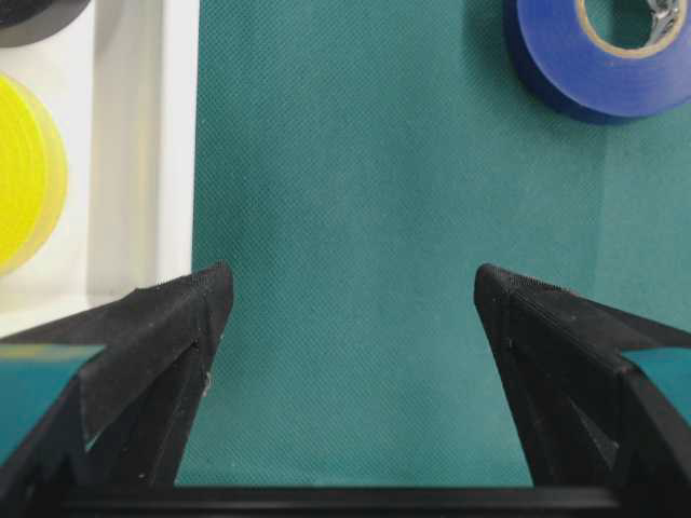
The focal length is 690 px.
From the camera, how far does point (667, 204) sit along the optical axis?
24.0 centimetres

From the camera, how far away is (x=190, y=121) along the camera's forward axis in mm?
193

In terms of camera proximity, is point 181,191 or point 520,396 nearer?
point 520,396

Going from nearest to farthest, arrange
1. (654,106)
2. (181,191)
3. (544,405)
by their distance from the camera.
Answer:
1. (544,405)
2. (181,191)
3. (654,106)

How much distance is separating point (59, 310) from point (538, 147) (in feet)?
0.56

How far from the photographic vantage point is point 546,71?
0.22 m

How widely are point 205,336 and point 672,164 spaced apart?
7.05 inches

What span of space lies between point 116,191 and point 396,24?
0.11 m

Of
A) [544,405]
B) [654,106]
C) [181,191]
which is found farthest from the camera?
[654,106]

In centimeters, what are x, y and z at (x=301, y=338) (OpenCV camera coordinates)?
(-1.1, 2.9, 23.4)

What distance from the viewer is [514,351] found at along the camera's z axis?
14.0 cm

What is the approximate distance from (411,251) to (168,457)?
0.13m

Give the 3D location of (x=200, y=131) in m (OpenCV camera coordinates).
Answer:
(-0.045, -0.042, 0.231)

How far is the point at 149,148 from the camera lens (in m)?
0.23

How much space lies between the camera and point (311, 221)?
23.4cm

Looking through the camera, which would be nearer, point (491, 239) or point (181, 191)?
point (181, 191)

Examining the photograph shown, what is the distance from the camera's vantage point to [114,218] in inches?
9.05

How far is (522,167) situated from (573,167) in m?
0.02

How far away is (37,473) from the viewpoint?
8.7 cm

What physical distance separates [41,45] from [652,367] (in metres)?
0.21

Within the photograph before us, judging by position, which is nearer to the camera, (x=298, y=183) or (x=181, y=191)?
(x=181, y=191)

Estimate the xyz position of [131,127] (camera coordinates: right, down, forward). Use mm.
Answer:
(-68, -42, 229)

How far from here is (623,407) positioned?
0.291 feet
